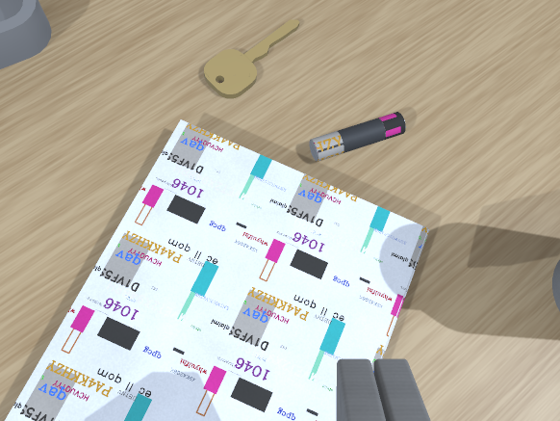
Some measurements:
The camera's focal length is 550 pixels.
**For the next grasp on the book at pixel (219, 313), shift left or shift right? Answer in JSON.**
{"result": "left"}

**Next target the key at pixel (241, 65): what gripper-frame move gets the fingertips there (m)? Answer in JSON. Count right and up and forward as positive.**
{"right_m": -0.045, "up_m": 0.085, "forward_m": 0.143}

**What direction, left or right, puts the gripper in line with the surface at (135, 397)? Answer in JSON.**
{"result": "left"}

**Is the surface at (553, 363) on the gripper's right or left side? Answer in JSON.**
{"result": "right"}

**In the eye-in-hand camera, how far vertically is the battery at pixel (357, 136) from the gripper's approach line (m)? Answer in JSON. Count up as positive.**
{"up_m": 0.054}

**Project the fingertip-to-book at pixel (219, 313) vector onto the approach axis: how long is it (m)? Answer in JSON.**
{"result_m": 0.073}

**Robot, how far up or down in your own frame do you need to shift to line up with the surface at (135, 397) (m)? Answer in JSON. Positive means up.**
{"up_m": -0.034}

